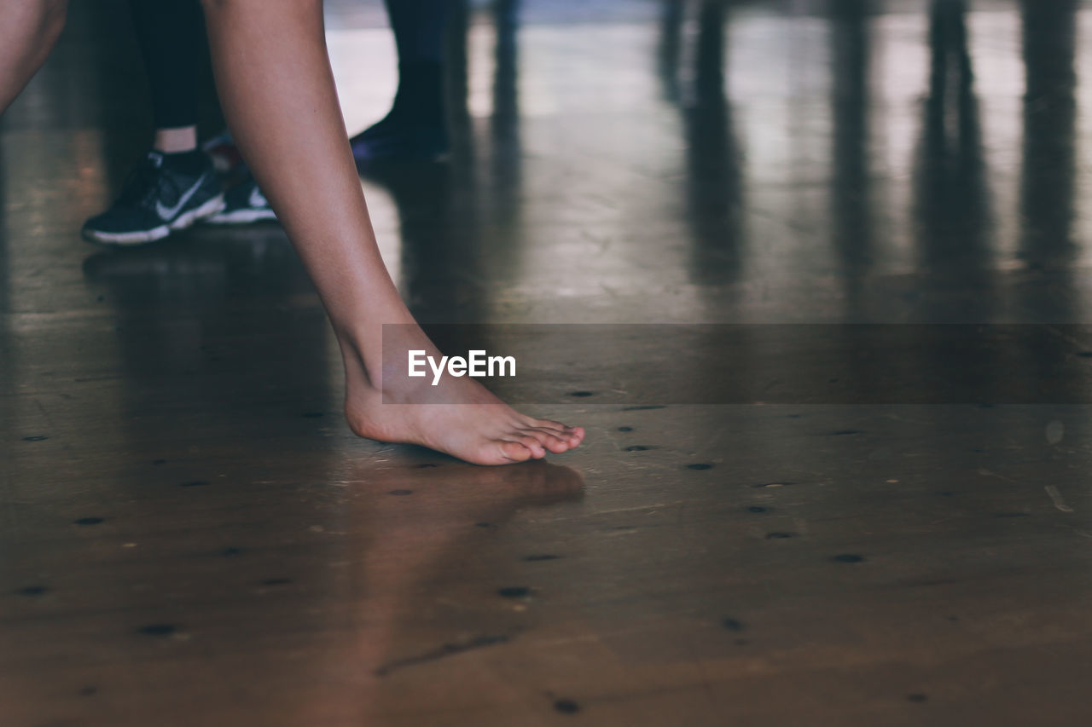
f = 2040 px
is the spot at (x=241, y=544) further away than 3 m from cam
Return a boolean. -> False
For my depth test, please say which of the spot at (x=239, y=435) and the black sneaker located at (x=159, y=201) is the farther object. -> black sneaker located at (x=159, y=201)
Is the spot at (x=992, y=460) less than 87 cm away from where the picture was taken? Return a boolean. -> False
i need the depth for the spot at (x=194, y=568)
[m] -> 1.714
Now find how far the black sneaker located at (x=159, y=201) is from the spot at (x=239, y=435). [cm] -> 86.8
